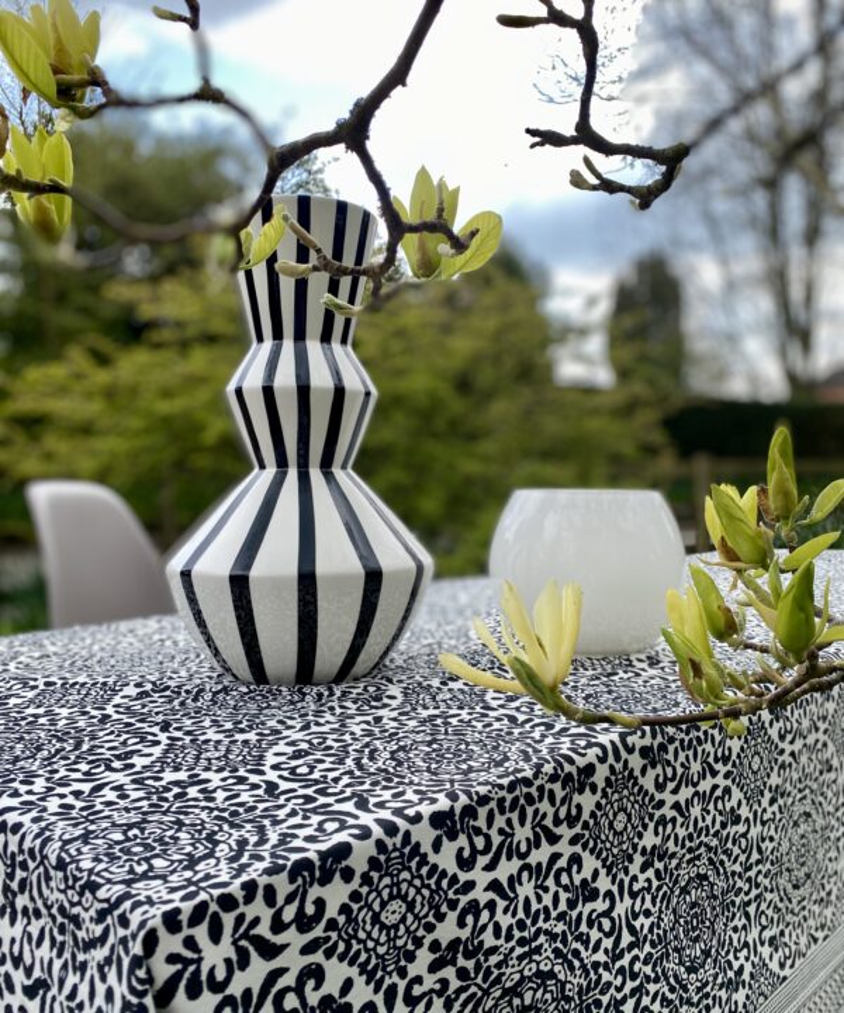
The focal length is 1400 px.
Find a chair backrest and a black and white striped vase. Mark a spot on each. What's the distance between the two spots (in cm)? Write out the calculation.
Chair backrest: pixel (94, 555), depth ≈ 183.0 cm
Black and white striped vase: pixel (303, 487), depth ≈ 96.9 cm
Gap across the image ≈ 35.3 cm
Depth gap = 183.0 - 96.9 = 86.1 cm
Straight-line distance = sqrt(gap across the image^2 + depth gap^2) = sqrt(35.3^2 + 86.1^2) = 93.1 cm
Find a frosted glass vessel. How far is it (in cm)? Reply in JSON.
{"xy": [595, 559], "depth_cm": 100.2}
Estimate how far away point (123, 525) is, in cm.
185.5
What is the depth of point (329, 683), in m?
0.96
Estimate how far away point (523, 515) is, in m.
1.03
